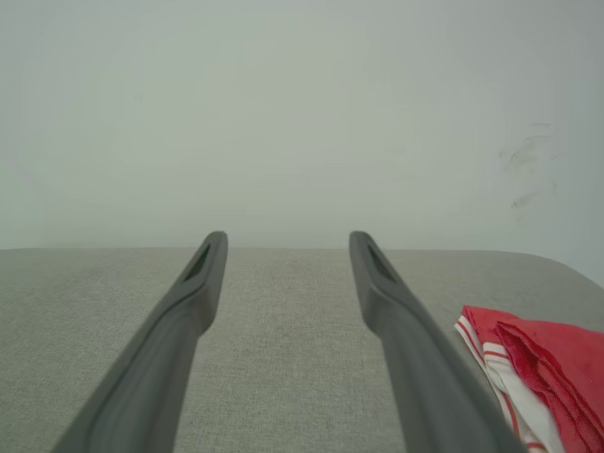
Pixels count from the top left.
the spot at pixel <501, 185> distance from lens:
60.8 cm
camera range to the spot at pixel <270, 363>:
27.6 cm
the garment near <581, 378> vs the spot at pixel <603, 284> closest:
the garment near <581, 378>
